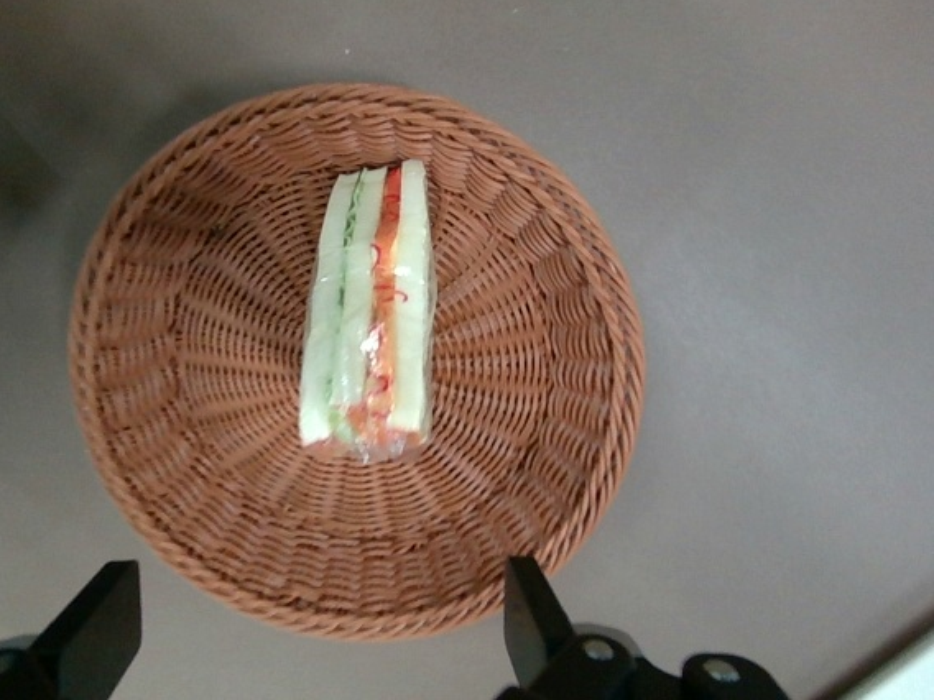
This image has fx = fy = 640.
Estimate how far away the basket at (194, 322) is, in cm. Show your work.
True size ≈ 28.6 cm
Edges: (124, 513), (588, 207)
Size in the image = √((588 - 124)² + (513 - 207)²) = 556 px
Depth = focal length × true size / size in the image = 640 × 28.6 / 556 = 32.9 cm
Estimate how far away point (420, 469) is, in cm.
36.9
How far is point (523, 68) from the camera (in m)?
0.335
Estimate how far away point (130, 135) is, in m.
0.356
